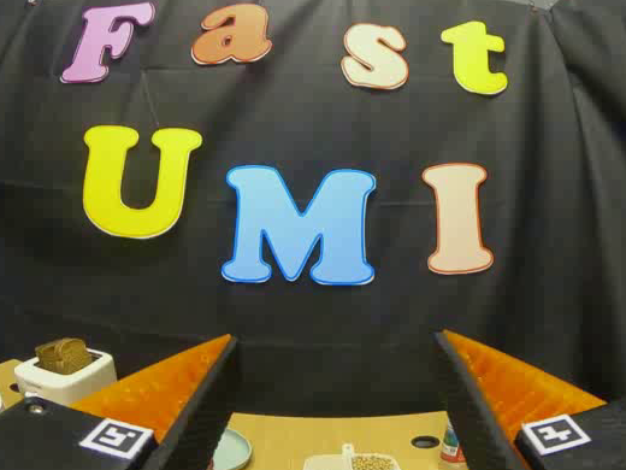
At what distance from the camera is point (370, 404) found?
0.85 m

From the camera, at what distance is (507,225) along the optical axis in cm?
88.5

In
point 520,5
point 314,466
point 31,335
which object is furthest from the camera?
point 520,5

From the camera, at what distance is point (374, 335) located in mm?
874

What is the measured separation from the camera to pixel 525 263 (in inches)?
33.67

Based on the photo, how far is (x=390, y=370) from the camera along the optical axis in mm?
862

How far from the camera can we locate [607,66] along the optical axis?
0.72 meters

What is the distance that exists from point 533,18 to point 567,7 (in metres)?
0.14

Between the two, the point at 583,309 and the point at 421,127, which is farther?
the point at 421,127

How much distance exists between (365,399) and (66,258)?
0.85 metres

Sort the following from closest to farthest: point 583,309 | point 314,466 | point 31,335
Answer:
point 314,466
point 583,309
point 31,335

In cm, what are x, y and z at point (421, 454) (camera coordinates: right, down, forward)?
(18.7, 47.2, 58.3)

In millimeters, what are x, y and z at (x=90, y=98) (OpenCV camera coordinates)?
(-643, -408, 899)

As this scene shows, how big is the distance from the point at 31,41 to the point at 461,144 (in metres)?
1.44

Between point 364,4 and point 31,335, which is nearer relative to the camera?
point 31,335

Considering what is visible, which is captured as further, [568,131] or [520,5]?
[520,5]

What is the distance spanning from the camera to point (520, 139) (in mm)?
899

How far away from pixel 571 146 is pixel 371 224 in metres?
0.59

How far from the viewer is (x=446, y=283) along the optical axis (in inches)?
34.67

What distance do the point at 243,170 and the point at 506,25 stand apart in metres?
1.01

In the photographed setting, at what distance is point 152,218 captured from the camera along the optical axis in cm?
90.4

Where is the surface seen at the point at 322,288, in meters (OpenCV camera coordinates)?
(0.020, 0.143, 0.892)

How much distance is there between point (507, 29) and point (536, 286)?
93.1 centimetres
